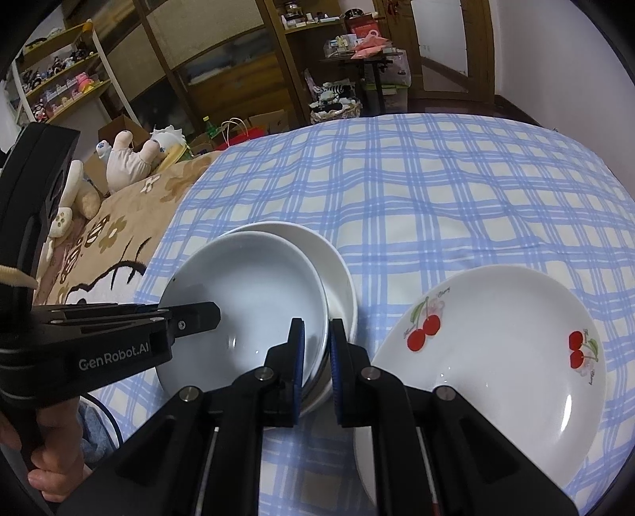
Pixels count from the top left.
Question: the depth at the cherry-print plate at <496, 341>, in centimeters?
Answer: 13.0 cm

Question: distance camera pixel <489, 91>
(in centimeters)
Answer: 123.3 cm

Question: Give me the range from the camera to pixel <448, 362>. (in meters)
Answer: 0.137 m

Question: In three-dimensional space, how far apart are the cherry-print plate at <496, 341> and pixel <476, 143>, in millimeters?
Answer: 289 mm

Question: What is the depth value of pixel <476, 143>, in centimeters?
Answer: 26.9 cm

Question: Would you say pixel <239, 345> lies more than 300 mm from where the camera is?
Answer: No

